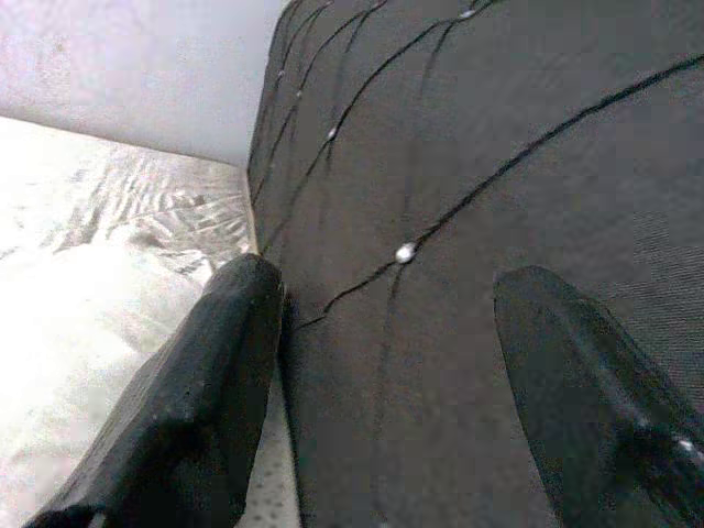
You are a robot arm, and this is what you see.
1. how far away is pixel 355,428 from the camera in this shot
Looks like 15.7 inches.
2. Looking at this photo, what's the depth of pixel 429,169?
Around 14.0 inches.
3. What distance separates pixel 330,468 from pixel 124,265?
That's roughly 13.4 inches.
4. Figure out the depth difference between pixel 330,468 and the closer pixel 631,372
14.7 inches farther.
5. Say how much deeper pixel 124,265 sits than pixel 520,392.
About 17.8 inches further away.
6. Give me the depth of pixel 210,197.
Estimated at 43.7 inches.
